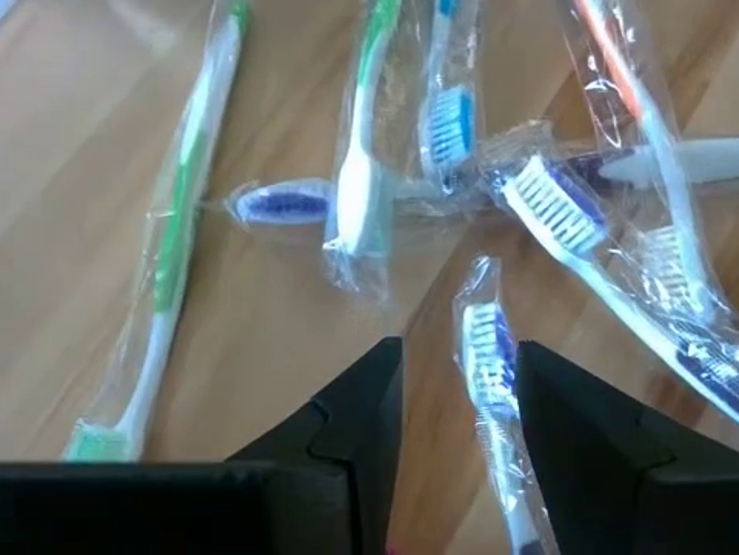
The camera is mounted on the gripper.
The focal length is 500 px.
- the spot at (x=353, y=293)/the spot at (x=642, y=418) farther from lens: The spot at (x=353, y=293).
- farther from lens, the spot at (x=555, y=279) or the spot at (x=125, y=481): The spot at (x=555, y=279).
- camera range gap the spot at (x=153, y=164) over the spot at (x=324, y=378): 3 cm.
